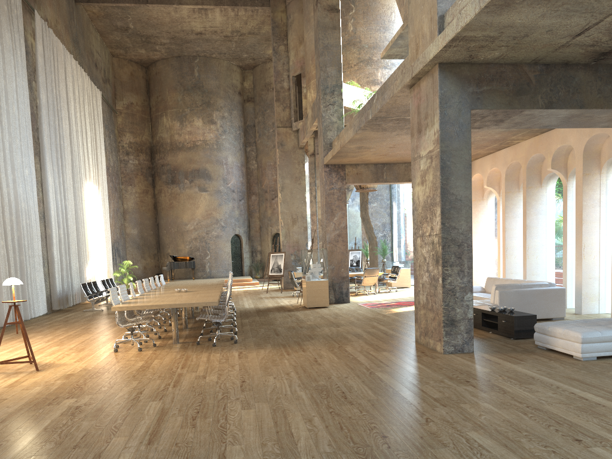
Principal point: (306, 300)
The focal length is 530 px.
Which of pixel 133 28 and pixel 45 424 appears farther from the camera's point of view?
pixel 133 28

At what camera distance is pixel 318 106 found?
1465 centimetres

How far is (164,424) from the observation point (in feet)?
15.2

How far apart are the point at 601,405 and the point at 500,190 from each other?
1062cm

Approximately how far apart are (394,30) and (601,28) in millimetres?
12583

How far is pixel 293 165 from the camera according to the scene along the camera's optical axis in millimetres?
21184

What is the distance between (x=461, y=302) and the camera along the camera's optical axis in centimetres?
716

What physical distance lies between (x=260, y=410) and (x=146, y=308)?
3822mm

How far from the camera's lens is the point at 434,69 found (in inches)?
275

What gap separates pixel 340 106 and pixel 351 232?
1610cm

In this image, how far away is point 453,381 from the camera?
18.7ft

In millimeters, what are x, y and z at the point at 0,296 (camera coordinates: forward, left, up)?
(11721, 6822, 85)

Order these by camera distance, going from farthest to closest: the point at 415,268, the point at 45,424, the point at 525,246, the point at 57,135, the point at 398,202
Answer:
the point at 398,202, the point at 57,135, the point at 525,246, the point at 415,268, the point at 45,424

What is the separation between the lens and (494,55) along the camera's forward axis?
21.8 ft

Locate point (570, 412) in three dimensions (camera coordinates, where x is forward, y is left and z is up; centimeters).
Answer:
(451, -227, -96)

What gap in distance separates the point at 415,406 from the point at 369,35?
609 inches

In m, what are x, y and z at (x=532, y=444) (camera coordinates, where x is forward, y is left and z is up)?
(3.82, -1.65, -1.05)

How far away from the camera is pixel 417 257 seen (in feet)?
26.2

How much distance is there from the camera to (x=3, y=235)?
12.1 metres

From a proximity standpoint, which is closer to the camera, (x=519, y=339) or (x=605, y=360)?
(x=605, y=360)

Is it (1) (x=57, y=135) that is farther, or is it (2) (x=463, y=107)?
(1) (x=57, y=135)

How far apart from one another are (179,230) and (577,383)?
24241 mm

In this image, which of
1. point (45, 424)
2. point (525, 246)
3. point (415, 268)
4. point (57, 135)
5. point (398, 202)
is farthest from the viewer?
point (398, 202)
